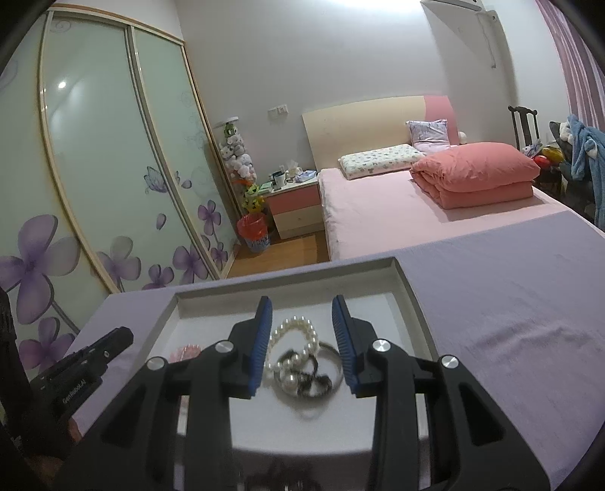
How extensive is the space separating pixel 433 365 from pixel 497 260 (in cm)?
28.3

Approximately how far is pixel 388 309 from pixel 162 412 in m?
0.238

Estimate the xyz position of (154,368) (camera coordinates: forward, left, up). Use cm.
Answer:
(6.1, 5.2, -4.3)

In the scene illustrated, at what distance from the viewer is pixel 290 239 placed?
2.087 metres

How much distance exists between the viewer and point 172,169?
1326 mm

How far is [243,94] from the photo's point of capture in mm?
1759

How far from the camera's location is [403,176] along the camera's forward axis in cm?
144.7

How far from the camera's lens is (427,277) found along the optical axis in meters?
0.262

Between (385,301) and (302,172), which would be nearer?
(385,301)

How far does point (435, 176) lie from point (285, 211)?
125.9cm

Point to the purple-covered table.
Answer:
(511, 302)

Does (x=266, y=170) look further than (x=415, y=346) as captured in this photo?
Yes

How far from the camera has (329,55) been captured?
1.546 m

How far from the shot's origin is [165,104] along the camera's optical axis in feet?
4.130

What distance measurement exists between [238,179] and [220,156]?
13.77 inches

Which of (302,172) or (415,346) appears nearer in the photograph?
(415,346)

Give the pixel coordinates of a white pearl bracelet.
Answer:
[293,332]

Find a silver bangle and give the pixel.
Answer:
(333,349)

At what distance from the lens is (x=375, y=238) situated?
936mm

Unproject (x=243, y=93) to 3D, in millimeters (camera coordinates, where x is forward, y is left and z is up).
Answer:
(1751, 539, 1411)
